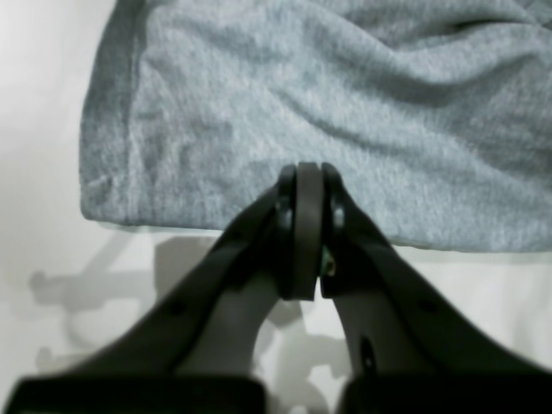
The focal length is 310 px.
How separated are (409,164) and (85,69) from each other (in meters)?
0.17

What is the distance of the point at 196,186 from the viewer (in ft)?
0.51

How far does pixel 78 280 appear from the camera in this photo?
0.479 ft

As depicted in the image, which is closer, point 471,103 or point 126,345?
point 126,345

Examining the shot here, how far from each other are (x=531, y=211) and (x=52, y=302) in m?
0.27

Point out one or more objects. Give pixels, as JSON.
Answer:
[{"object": "hem", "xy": [297, 227]}]

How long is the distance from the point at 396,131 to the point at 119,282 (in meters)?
0.16

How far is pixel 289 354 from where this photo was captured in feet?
0.53

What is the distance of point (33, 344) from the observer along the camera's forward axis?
14.2 centimetres

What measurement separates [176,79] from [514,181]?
0.684ft

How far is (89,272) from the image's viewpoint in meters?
0.15

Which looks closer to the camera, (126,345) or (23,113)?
(126,345)

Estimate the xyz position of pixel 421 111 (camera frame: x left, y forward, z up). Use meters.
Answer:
(-0.088, 0.182, 0.058)

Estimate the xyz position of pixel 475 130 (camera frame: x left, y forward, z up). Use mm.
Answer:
(-126, 186, 48)

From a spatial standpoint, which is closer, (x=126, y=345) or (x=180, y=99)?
(x=126, y=345)

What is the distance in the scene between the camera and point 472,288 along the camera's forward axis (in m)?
0.20

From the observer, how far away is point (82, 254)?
0.15m

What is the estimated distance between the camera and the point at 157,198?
0.503ft
